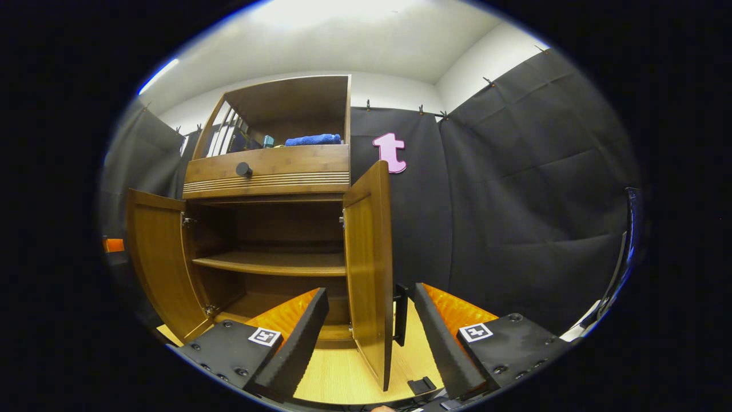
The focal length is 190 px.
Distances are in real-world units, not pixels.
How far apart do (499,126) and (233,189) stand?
4.129 feet

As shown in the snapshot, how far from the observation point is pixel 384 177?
0.208 meters

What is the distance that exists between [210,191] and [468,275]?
129.9 cm

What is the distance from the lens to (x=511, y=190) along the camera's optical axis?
701 millimetres

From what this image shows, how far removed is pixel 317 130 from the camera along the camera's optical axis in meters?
0.901

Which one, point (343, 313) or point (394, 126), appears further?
point (394, 126)

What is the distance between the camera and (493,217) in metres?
0.806

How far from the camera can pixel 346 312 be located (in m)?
0.661

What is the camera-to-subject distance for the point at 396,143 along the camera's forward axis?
1141 mm

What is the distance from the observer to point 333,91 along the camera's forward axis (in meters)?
0.679

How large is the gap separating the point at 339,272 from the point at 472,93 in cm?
244.5

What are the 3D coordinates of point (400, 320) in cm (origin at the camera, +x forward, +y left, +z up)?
(23.5, -5.2, -19.6)

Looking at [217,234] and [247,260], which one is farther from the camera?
[217,234]

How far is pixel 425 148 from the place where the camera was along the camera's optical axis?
116.6 centimetres

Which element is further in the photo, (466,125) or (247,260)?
(466,125)

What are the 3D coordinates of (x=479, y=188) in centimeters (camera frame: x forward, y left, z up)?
(90.8, -64.7, 14.2)

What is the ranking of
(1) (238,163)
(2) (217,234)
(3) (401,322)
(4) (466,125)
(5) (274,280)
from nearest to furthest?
(3) (401,322) < (1) (238,163) < (2) (217,234) < (5) (274,280) < (4) (466,125)

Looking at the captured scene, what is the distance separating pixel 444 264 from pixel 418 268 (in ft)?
0.569

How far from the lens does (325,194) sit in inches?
18.65

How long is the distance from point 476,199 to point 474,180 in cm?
13.0

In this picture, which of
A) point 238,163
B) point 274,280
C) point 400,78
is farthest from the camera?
point 400,78

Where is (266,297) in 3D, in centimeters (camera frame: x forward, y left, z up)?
(69.9, 49.0, -47.9)

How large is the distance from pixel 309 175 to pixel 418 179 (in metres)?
0.825
